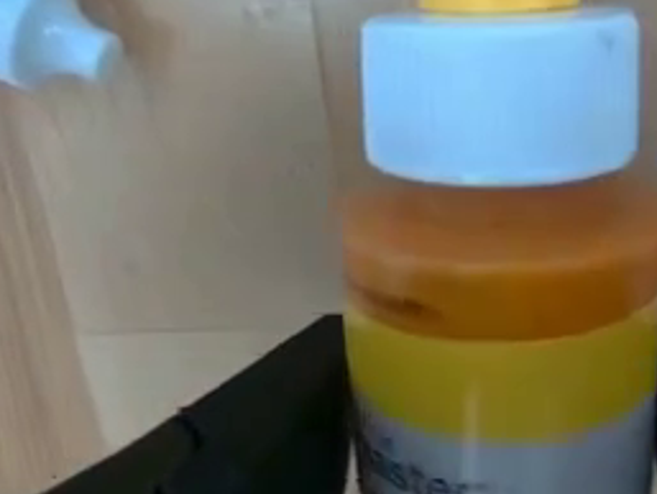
Depth check: which is nearer the camera, the point at [535, 221] or the point at [277, 116]? Answer: the point at [535, 221]
If I'm looking through this camera, how far away is the yellow bottle located at [499, 295], in inches? No need to be exact. Answer: 3 inches
I want to know how far the point at [581, 490] is from the yellow bottle located at [499, 295]. Measure in inches. No need to be exact. Answer: 1 inch
Tell me the distance from the viewpoint to the point at [581, 490]. Measure in inches. No need to be exact. Answer: 3 inches
